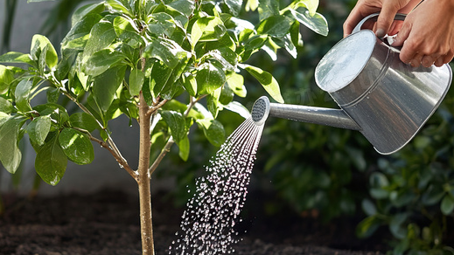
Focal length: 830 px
1. What is the Euclidean distance between the tree trunk at x=146, y=213 and the tree branch at x=100, y=124? Tell me briefly.
~0.19 m
2. Guess how far the galvanized watering can is from the lens. Answer in a sentence.
The camera is 1.27 m from the galvanized watering can.
3. Is the tree trunk more distant from the camera than 3.4 m? Yes or no?
no
